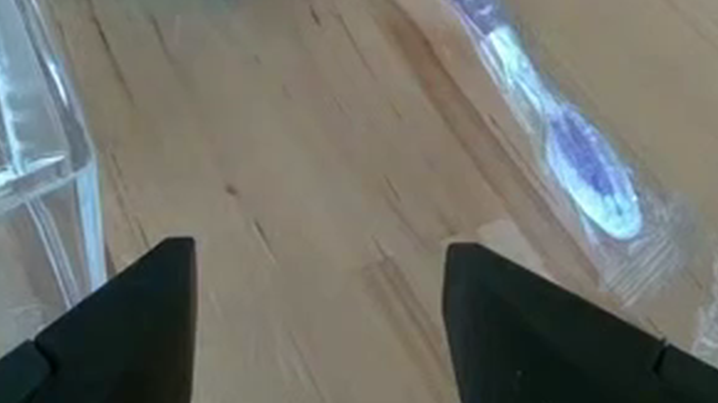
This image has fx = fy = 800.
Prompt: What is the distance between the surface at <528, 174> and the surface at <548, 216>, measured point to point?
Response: Straight line: 1.2 centimeters.

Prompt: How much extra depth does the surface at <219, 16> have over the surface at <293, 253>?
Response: Looks like 3.6 centimeters.

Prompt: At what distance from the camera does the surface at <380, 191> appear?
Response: The depth is 19.0 centimeters.

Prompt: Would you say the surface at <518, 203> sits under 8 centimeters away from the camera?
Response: no

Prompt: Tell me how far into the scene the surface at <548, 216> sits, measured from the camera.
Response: It's 19.4 centimeters away.

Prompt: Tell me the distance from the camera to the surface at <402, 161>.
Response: Close to 19.6 centimeters.

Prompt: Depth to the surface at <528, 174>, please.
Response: 20.1 centimeters from the camera.

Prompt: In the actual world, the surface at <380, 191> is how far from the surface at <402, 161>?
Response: ~1.1 centimeters

